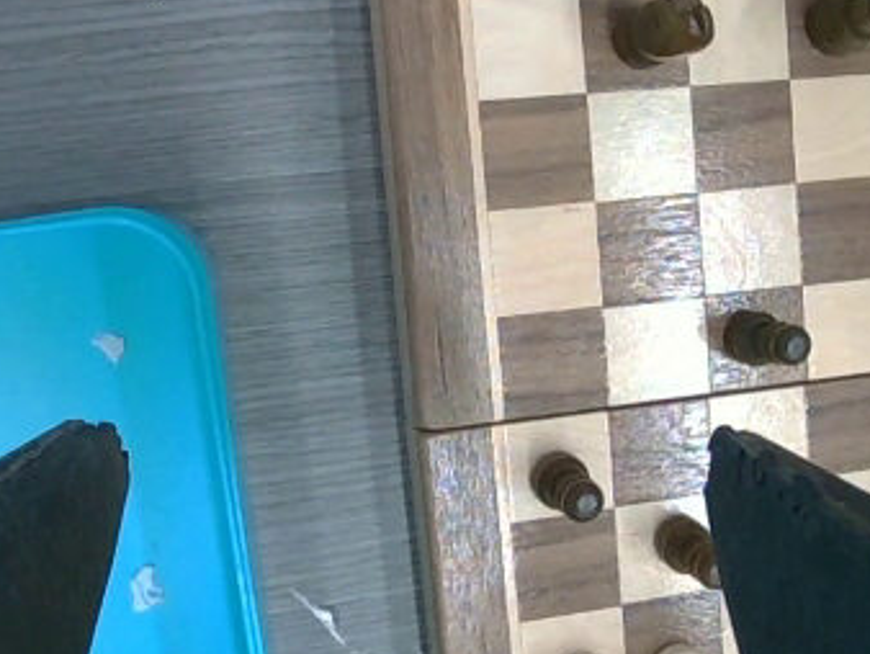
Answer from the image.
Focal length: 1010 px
Please report the offset of the board square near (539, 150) from the fingertips as a signed x, y, z triple in mm along the camera axes x forward, y right, z down.
=> (126, 32, -65)
How far and in which direction is the dark pawn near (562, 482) from the gripper's fingertips? Give it as x, y, z in mm using camera axes x forward, y right, z down.
=> (127, 38, 26)
